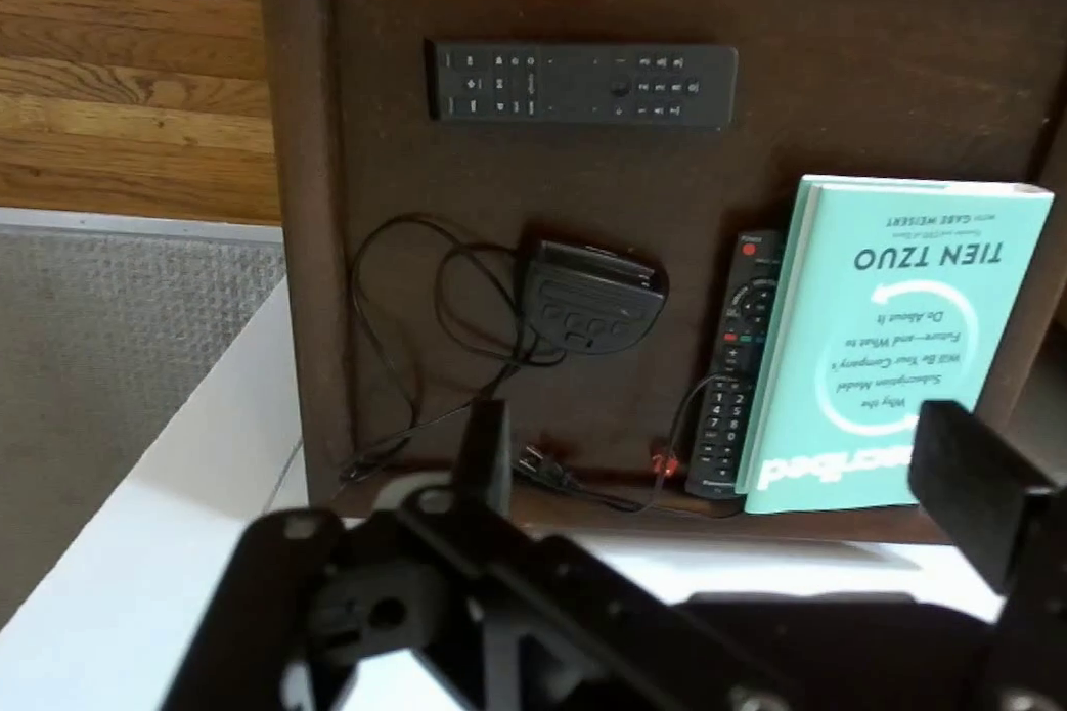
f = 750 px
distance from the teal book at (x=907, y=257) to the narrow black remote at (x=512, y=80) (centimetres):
26
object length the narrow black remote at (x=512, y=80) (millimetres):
174
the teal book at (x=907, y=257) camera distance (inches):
18
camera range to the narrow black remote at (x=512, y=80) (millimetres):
434
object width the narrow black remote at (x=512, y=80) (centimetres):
4
